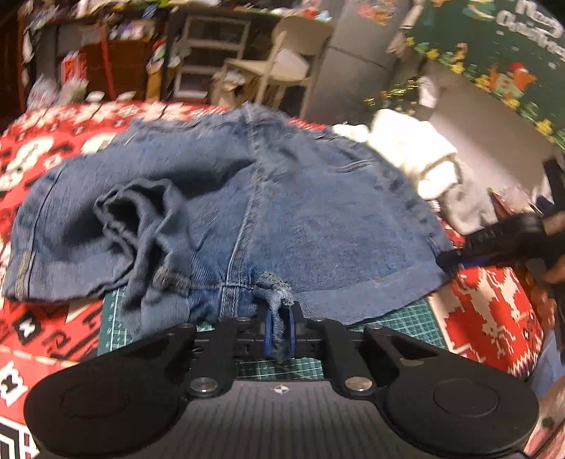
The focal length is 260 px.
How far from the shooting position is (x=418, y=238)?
28.6 cm

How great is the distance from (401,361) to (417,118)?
1692mm

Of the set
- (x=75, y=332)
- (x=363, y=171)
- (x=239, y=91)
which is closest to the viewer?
(x=75, y=332)

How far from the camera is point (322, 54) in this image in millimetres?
1274

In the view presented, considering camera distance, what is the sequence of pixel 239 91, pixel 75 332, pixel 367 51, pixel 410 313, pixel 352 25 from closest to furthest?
pixel 75 332
pixel 410 313
pixel 352 25
pixel 367 51
pixel 239 91

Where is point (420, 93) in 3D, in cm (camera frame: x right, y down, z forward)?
(78.5, -87.4, 116.1)

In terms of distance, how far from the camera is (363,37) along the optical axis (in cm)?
118.1

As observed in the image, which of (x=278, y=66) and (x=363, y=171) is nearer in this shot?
(x=363, y=171)

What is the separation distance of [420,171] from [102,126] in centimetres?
45.8

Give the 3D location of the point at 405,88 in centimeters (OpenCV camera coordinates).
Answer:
(73.5, -94.0, 123.7)

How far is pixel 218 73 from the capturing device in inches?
59.19

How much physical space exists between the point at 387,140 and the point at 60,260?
0.423m

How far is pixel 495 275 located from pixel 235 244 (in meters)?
0.409

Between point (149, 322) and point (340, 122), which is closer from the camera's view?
point (149, 322)

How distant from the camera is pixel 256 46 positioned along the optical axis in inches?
55.66

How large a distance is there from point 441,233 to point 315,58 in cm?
114.0

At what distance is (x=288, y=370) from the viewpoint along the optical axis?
157 millimetres

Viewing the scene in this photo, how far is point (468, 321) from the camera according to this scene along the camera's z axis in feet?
0.788

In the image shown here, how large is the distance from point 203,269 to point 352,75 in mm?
1737

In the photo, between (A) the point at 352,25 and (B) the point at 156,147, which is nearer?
(B) the point at 156,147

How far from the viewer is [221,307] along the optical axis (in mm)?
168

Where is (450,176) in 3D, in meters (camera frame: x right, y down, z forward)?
(0.264, -0.110, 0.342)

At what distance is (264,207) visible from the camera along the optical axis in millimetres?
242
